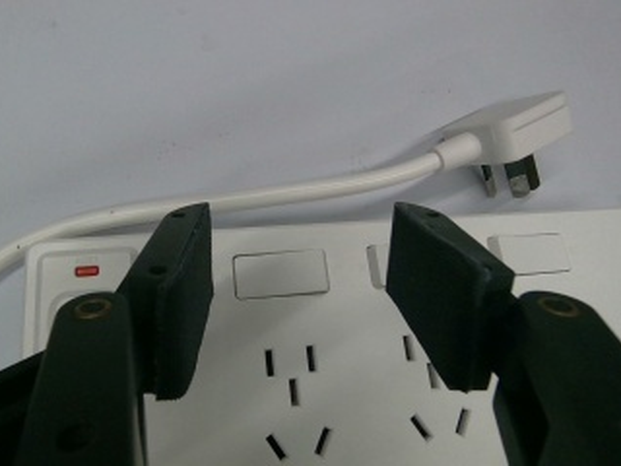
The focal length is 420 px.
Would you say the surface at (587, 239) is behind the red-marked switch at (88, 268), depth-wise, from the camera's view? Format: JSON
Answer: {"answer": true}
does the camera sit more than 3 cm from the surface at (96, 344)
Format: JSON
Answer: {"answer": true}
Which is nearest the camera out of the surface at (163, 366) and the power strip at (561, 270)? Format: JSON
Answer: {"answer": "surface at (163, 366)"}
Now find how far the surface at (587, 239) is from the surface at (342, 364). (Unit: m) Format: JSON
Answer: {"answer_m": 0.101}
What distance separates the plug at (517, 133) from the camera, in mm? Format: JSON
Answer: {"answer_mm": 155}
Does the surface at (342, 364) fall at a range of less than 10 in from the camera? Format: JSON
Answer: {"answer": true}
